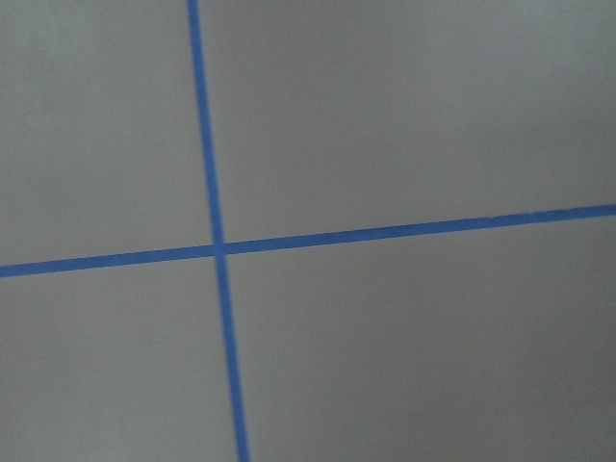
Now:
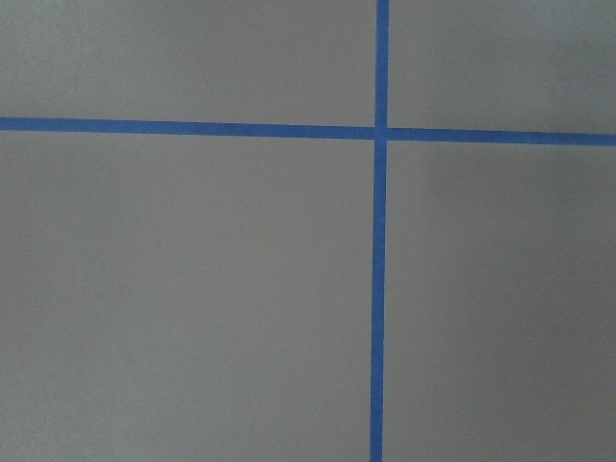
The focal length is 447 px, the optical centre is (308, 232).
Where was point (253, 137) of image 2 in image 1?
[105, 267]
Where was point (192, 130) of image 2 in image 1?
[52, 268]
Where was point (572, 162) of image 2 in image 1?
[402, 253]
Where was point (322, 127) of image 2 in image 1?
[166, 250]
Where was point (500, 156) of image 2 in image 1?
[332, 256]
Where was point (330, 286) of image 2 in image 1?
[187, 397]
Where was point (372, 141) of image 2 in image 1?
[212, 257]
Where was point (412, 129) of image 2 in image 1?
[248, 242]
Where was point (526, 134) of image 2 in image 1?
[354, 232]
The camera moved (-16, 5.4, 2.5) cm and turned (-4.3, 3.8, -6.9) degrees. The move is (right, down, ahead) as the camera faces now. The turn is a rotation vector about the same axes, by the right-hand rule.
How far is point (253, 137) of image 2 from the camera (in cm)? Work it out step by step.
Same point in image 1: (105, 267)
Lens distortion: small
Corrected for the turn = (105, 267) rotated by (4.3, -3.8, 6.9) degrees = (68, 207)
Shift in x = 68 - 253 = -185 px
Pixels from centre = 68 - 308 = -240 px
Depth = (focal length * move right - pixels from centre * move ahead) / shift = (447 * (-16) - (-240) * 2.5) / (-185) = (-7152 - (-600)) / (-185) = -6552 / (-185) = 35.4 cm
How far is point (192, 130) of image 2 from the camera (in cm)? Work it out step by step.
Same point in image 1: (52, 268)
Lens distortion: small
Corrected for the turn = (52, 268) rotated by (4.3, -3.8, 6.9) degrees = (11, 201)
Shift in x = 11 - 192 = -181 px
Pixels from centre = 11 - 308 = -297 px
Depth = (focal length * move right - pixels from centre * move ahead) / shift = (447 * (-16) - (-297) * 2.5) / (-181) = (-7152 - (-742.5)) / (-181) = -6409.5 / (-181) = 35.4 cm
